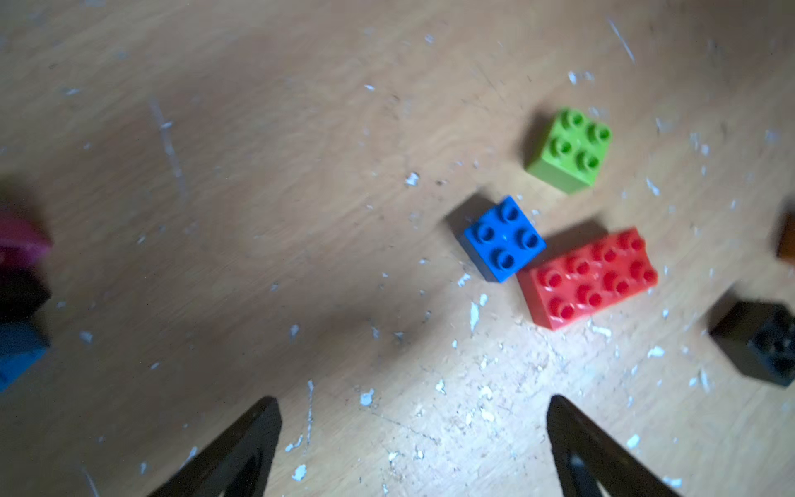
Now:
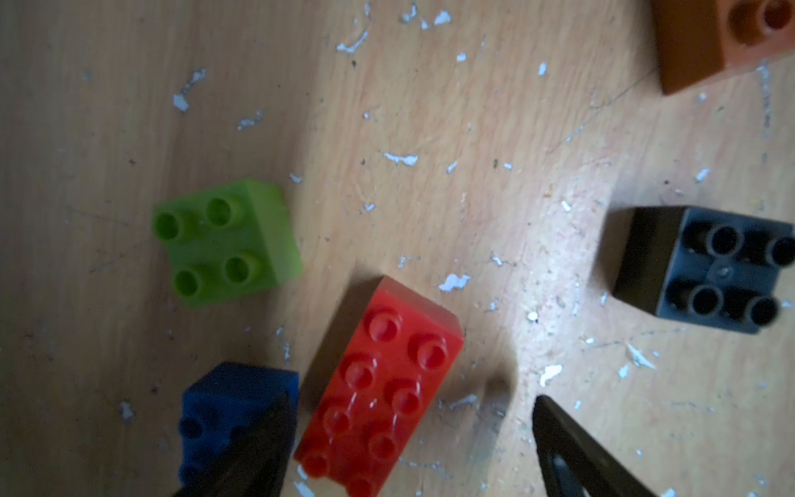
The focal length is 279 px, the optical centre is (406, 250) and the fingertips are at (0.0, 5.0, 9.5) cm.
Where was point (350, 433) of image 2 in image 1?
[588, 280]
